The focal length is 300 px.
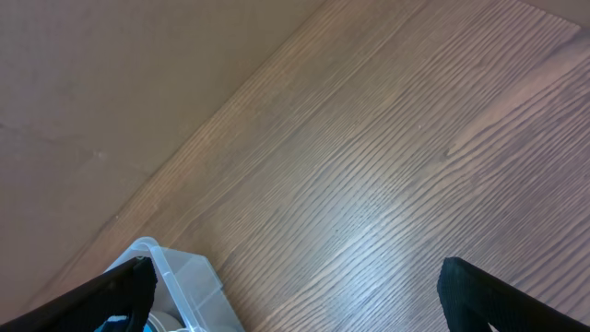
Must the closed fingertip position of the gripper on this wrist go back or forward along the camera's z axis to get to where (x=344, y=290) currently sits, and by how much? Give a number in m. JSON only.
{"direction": "forward", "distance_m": 0.335}

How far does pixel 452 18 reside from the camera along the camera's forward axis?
1.610 feet

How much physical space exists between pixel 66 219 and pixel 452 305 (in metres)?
0.69

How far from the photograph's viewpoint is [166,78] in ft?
1.66

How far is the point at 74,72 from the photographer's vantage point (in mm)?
412

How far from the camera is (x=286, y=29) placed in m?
0.59

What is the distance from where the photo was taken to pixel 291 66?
58.3cm

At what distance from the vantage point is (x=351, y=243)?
44.6 cm

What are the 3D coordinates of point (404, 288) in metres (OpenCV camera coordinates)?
(0.152, 0.167, 0.403)

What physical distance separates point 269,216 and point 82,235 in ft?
1.42

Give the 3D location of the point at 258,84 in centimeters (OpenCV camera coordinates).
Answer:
(-6.8, -16.1, 60.1)

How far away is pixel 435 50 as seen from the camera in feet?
1.59

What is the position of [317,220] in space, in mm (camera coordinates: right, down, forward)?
(40, 89, 475)

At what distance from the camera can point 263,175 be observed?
0.54 m

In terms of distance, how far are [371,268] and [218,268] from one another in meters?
0.26

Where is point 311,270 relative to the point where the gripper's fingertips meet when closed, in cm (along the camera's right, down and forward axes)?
(2.9, 12.6, 36.1)

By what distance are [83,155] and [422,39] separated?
60.9 centimetres

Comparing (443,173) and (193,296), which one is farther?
(443,173)

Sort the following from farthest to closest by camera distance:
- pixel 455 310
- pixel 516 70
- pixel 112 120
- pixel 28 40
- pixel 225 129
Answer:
pixel 225 129, pixel 112 120, pixel 516 70, pixel 28 40, pixel 455 310

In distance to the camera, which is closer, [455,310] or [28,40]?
[455,310]

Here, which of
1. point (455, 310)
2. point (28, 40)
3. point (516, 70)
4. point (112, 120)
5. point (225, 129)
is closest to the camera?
point (455, 310)

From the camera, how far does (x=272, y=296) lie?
46.5cm

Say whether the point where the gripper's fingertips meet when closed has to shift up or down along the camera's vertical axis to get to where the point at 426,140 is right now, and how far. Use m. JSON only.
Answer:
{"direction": "up", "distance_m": 0.071}

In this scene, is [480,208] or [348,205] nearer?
[480,208]

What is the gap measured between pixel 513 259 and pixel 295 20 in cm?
53.1

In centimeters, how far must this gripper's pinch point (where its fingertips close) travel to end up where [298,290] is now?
39.2

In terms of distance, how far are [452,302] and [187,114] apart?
574 mm
